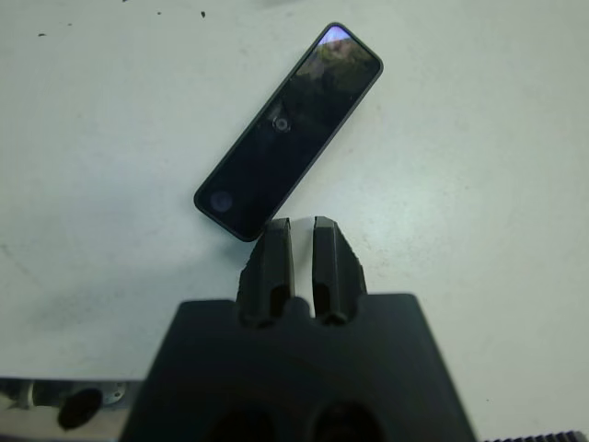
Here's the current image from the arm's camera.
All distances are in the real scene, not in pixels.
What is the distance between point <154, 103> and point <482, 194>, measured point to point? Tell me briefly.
About 15.2 centimeters apart.

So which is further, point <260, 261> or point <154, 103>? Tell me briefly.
Point <154, 103> is further.

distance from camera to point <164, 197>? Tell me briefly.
About 11.1 centimeters from the camera.

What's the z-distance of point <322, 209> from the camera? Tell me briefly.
Around 12.1 centimeters.

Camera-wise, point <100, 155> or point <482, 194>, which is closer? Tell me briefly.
Pretty sure it's point <100, 155>.

